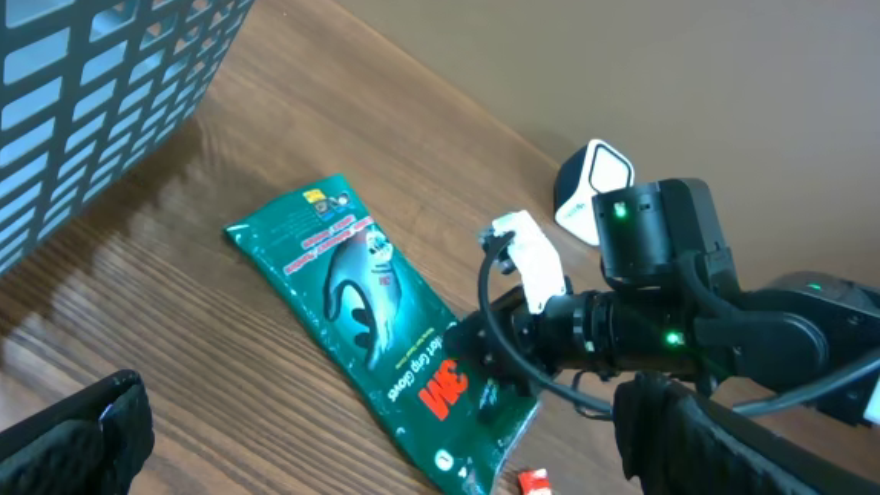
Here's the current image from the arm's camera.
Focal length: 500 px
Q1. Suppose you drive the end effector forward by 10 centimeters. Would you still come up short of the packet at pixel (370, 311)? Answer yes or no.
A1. yes

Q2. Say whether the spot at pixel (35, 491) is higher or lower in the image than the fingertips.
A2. The spot at pixel (35, 491) is lower in the image.

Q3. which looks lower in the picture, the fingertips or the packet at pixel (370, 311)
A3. The fingertips are lower in the picture.

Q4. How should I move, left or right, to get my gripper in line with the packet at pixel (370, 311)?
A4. My answer: left.

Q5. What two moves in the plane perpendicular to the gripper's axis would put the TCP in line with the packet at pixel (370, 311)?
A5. The gripper should go 1.8 centimeters left and 18.2 centimeters down.

